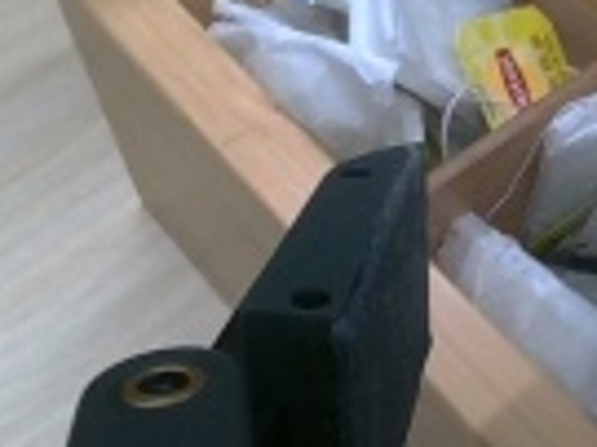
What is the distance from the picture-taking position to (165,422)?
0.227ft

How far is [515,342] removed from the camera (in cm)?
13.5

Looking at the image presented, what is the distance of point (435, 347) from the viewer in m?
0.129

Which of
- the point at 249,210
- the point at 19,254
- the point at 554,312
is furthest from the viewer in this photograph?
the point at 19,254

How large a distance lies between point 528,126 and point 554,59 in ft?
0.133

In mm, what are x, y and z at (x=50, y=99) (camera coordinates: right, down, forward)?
(-59, -31, 263)

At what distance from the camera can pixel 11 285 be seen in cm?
23.3

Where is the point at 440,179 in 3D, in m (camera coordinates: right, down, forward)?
(0.021, -0.007, 0.144)

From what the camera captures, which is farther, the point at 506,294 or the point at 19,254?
the point at 19,254

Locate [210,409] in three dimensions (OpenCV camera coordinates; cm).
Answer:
(-0.5, 1.3, 7.0)

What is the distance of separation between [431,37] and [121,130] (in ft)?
0.234

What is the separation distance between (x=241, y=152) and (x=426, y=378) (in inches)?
1.81

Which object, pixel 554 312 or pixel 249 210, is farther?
pixel 249 210

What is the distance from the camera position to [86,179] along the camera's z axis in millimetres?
247

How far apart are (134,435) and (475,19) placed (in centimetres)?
11.8

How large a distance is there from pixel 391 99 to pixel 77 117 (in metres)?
0.123

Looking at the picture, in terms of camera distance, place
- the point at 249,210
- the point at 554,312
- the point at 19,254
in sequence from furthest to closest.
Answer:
the point at 19,254 > the point at 249,210 > the point at 554,312

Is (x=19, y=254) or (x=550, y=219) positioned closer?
(x=550, y=219)

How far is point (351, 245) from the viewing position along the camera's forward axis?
0.083m

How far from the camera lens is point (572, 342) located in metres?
0.130

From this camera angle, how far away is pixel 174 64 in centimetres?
16.2

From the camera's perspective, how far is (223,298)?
22.0cm

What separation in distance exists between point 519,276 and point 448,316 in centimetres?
1.6
